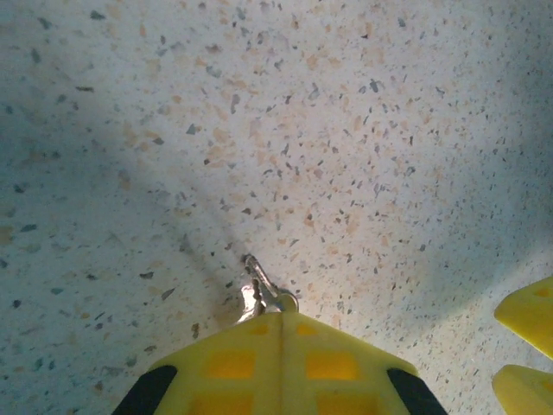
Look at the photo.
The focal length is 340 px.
Measured in 3D, the distance from the spot at 429,282 to the key at 256,288 is nine centimetres.
Comparing the key at 256,288 and the spot at 370,258, the more distant object is the spot at 370,258.
The distance from the camera to the spot at 219,71 comes out to eight centimetres.
